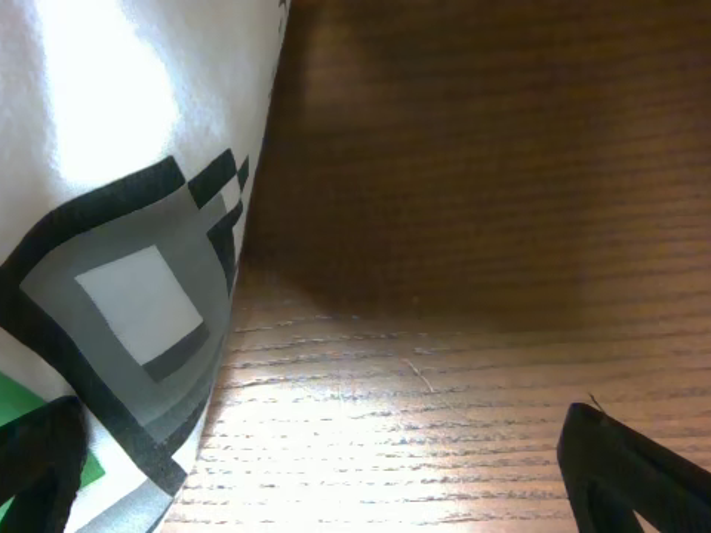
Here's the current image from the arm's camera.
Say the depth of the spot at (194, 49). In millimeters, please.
79

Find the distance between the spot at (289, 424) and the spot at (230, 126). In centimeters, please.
8.3

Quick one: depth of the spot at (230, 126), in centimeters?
8.9

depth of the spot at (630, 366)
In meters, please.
0.132

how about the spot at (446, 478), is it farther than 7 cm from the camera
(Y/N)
Y

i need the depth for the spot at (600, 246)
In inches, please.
5.1

